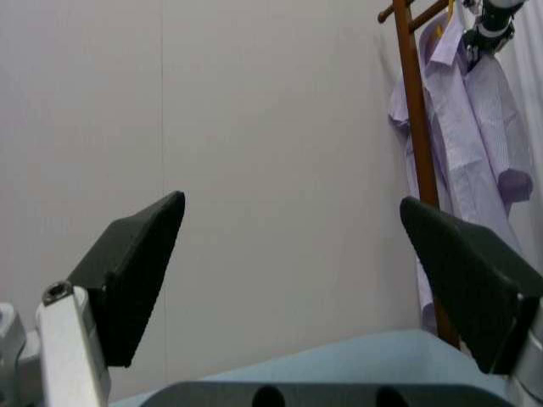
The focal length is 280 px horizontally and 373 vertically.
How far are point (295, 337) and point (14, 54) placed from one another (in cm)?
68.7

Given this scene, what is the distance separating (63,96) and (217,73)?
310 millimetres

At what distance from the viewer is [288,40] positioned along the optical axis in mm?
751

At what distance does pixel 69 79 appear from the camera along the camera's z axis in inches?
20.32

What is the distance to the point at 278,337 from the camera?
0.62 m

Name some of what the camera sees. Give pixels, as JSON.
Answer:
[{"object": "wooden coat rack", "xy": [414, 128]}]

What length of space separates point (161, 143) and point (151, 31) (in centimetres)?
19.1

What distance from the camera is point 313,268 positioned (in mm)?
689

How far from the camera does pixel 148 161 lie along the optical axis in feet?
1.83

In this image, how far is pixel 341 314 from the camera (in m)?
0.70

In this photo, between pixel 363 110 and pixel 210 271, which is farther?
pixel 363 110

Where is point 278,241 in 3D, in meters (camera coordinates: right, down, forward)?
(0.023, 0.066, 0.660)

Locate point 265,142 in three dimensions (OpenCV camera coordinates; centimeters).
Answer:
(-0.8, -11.4, 68.2)

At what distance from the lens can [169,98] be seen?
1.955 ft

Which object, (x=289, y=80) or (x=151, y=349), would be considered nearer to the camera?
(x=151, y=349)

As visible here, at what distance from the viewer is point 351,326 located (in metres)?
0.71

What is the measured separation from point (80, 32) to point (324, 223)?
62.0cm
